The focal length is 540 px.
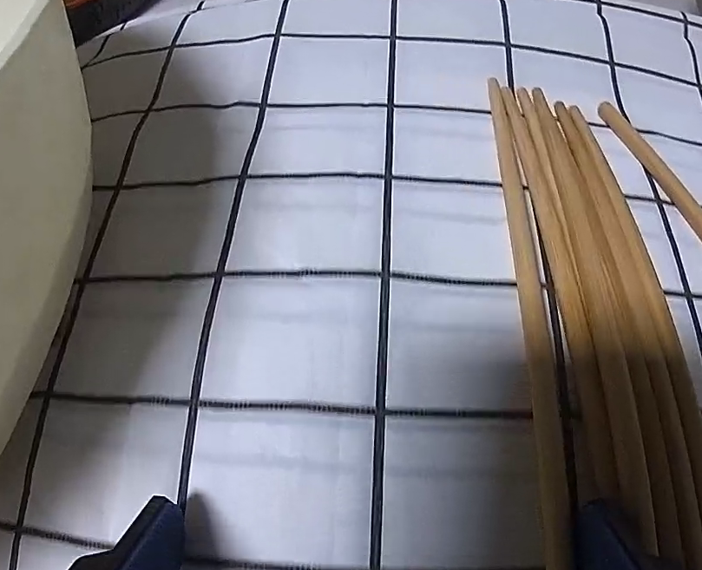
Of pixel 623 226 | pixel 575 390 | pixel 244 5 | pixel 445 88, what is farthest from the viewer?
pixel 244 5

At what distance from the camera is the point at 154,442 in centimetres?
12.3

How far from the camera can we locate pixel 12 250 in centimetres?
10.2

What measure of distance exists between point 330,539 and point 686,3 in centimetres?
38.0

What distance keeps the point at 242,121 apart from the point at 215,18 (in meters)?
0.070

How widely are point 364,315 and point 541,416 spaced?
0.052 metres

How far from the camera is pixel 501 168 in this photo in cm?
16.8

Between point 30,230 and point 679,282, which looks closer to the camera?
point 30,230

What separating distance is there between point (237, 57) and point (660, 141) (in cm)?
17.1

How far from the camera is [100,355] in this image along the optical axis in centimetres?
13.8

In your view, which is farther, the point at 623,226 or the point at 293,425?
the point at 623,226

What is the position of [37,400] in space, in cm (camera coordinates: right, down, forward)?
(-9.0, 3.0, 13.1)

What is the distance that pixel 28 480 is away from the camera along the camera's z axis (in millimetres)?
117

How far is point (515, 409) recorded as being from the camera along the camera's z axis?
0.124 meters

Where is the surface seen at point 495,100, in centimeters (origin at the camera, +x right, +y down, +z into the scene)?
(5.3, -7.0, 18.7)

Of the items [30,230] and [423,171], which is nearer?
[30,230]

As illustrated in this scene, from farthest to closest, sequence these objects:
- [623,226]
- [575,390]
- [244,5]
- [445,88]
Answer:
[244,5], [445,88], [623,226], [575,390]

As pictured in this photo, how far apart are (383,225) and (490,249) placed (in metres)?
0.032

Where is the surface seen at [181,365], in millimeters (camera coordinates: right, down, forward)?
(-45, 20, 134)

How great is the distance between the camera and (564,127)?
0.179m

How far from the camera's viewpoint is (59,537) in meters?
0.108

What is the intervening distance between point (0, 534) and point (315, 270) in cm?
11.6

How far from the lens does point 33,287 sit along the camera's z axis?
0.114 meters
